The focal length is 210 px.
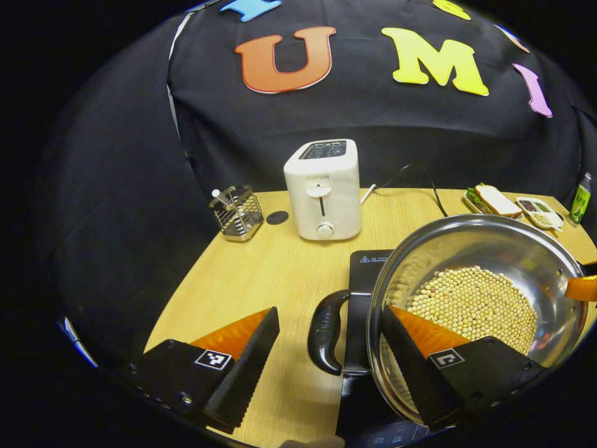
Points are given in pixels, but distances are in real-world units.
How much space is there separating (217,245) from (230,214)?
89 mm

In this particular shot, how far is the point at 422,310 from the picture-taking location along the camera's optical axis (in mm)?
156

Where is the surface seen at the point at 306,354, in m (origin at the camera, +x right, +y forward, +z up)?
(0.001, 0.188, -0.170)

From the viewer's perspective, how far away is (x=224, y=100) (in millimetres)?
454

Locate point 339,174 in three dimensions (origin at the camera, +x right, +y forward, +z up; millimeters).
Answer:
(58, 279, 82)

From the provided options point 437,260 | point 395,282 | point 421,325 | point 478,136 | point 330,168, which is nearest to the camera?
point 421,325

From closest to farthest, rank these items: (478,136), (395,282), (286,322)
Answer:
1. (395,282)
2. (286,322)
3. (478,136)

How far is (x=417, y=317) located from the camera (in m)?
0.107

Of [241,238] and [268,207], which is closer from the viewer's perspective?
[241,238]

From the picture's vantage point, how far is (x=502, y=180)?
0.402m

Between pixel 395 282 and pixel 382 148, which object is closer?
pixel 395 282

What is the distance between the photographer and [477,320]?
11.8cm

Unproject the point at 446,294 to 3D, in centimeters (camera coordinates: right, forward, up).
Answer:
(15.2, 15.8, -8.7)

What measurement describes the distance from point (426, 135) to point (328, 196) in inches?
15.63

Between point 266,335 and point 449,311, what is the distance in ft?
0.574

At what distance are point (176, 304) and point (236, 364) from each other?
28.6cm

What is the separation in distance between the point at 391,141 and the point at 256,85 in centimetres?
42.0

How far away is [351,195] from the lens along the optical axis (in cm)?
29.9

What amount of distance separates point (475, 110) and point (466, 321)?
0.635m

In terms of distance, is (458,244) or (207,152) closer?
(458,244)

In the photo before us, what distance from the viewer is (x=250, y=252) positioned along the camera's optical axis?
365 millimetres

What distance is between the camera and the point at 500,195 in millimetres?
299

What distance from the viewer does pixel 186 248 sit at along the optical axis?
0.614 m
